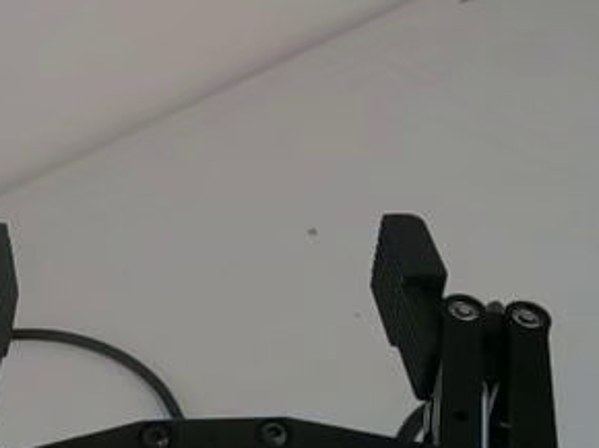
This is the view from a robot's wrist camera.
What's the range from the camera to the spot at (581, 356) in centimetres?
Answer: 35.6
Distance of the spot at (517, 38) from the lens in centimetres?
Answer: 60.0
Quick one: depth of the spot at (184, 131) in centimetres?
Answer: 54.3
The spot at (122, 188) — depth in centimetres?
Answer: 49.6
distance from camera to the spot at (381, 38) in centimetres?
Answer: 62.5
